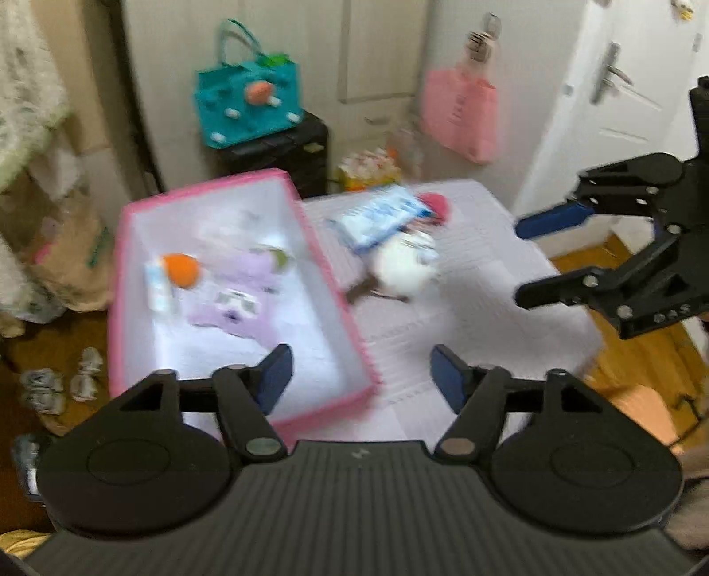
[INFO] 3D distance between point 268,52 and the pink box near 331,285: 93.3 centimeters
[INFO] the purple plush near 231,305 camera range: 33.2 centimeters
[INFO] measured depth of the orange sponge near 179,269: 35.9 centimeters
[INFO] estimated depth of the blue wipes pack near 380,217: 45.5 centimeters
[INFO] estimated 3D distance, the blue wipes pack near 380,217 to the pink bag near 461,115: 74.5 centimeters
